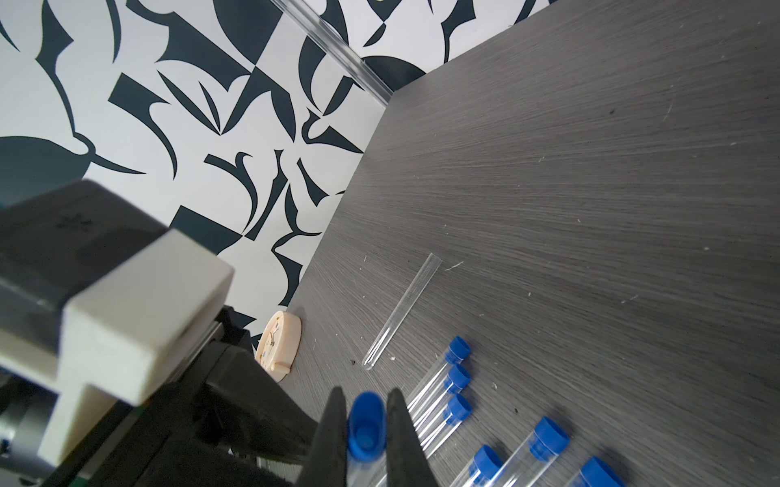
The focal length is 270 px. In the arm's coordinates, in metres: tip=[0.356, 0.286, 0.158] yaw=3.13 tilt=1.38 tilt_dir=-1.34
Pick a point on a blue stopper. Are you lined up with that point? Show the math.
Blue stopper: pixel (367, 426)
Where the gripper would land, going straight down: (378, 401)
Offset right in the picture ≈ 0.011 m (measured parallel to the ground, though from here the point appears left of the landing spot)
Offset up in the picture ≈ -0.012 m
Picture right, in the arm's axes = (cos(yaw), sin(yaw)) = (cos(3.13), sin(3.13)) = (-1.000, 0.012)
Picture up, in the arm's axes = (-sin(yaw), cos(yaw)) = (-0.012, -1.000)
Move = offset right * picture right + offset up * picture up = 0.011 * (-1.000, 0.012) + (-0.012) * (-0.012, -1.000) = (-0.011, 0.012) m
Target = tip + move = (0.356, 0.286) + (-0.011, 0.012) = (0.345, 0.298) m
Length of the move = sqrt((-0.011)^2 + 0.012^2) = 0.016 m
Lined up (within 0.02 m)? 0.016 < 0.02, so yes
